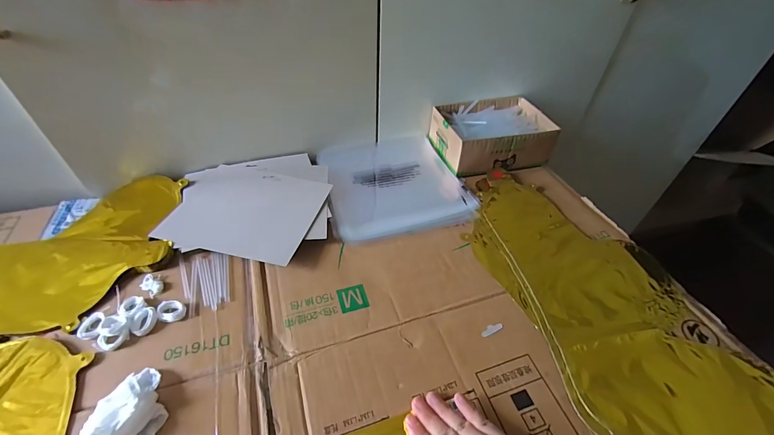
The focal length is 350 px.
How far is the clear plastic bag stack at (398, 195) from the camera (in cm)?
58.0
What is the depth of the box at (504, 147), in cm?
62.3
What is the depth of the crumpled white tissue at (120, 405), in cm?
31.2
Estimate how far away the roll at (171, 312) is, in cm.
39.1
